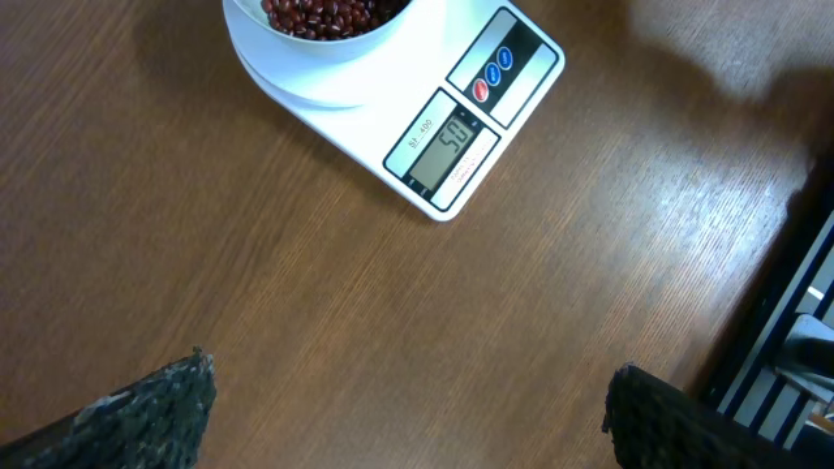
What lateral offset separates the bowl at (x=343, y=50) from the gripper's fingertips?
4.2 cm to the left.
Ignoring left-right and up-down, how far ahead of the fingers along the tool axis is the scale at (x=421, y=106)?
22.6 cm.
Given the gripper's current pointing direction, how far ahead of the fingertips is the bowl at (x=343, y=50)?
19.2 cm.
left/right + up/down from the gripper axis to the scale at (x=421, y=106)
0.3 cm to the right, then 2.4 cm up.
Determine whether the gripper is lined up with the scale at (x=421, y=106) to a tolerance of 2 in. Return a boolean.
True
